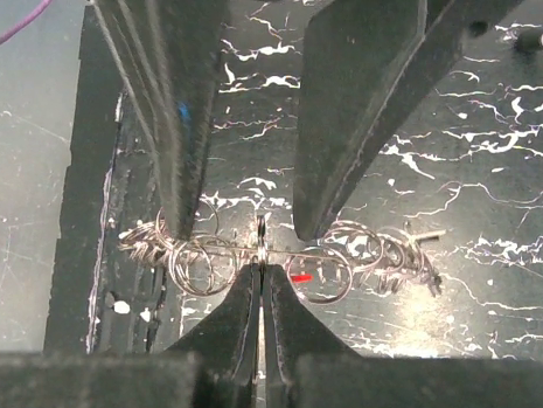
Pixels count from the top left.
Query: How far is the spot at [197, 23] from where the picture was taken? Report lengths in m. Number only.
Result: 0.091
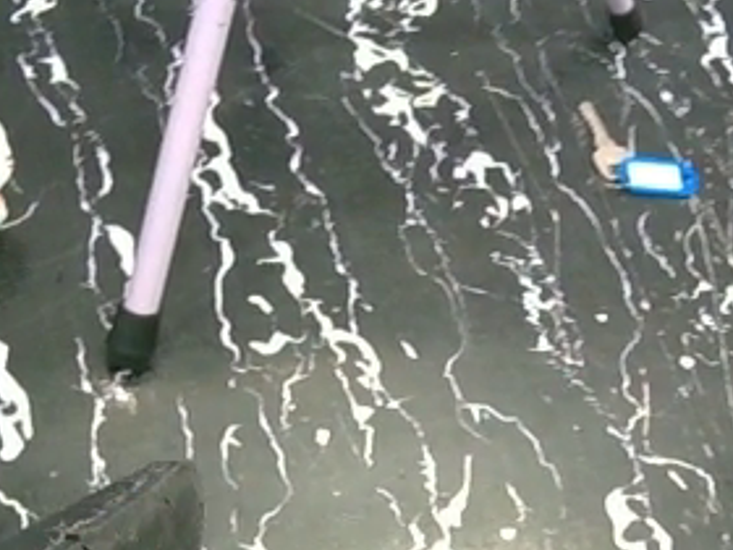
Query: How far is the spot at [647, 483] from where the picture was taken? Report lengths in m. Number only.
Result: 0.461
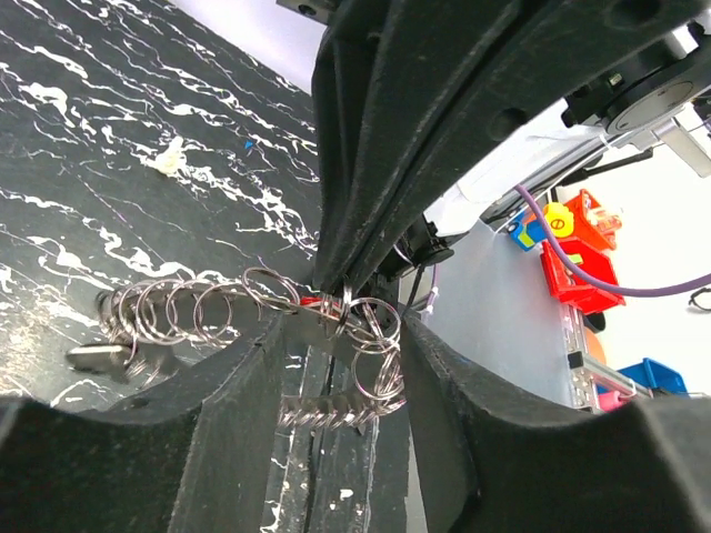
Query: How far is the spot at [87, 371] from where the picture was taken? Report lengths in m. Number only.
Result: 0.360
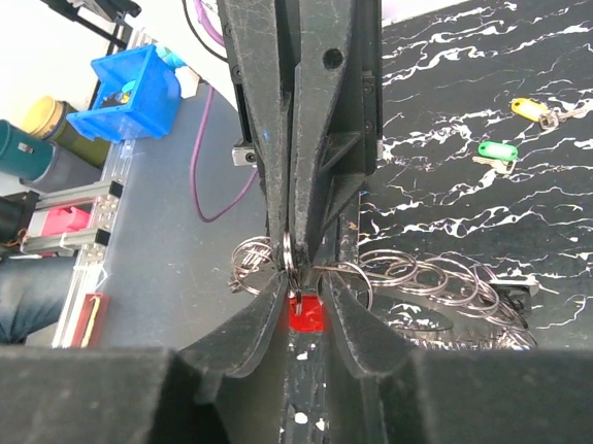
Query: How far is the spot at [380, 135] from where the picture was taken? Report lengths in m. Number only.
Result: 0.203
